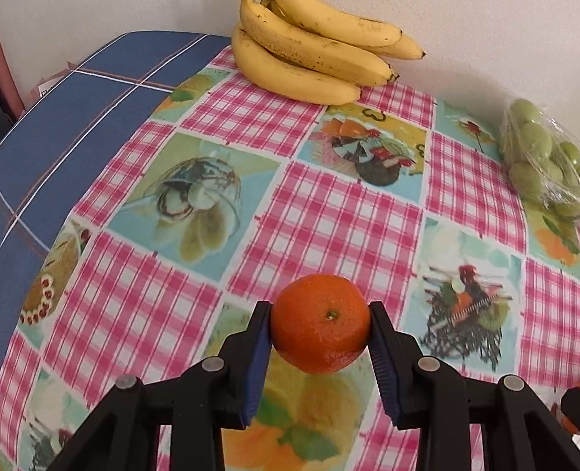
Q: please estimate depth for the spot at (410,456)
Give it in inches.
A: The depth is 5.7 in.
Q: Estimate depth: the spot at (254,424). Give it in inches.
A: 6.1 in.
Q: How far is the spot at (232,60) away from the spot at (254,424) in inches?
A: Around 15.6 in, point to point.
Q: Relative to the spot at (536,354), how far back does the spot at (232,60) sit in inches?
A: Approximately 6.2 in.
